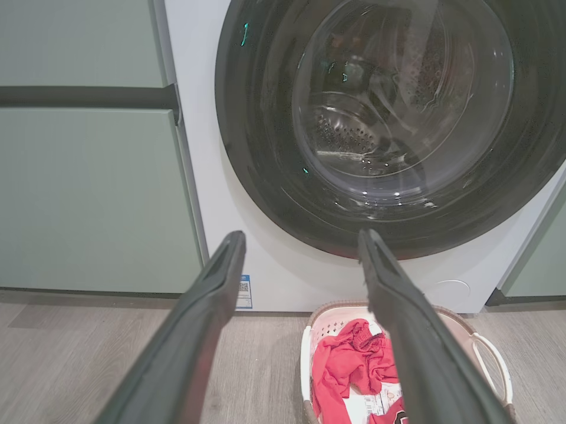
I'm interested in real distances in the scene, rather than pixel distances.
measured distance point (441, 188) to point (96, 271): 67 cm
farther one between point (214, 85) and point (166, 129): point (166, 129)
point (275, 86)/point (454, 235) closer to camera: point (275, 86)
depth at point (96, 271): 61 cm
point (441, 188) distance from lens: 44 cm
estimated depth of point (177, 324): 7 cm
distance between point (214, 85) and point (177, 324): 34 cm
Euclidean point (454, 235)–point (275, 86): 36 cm
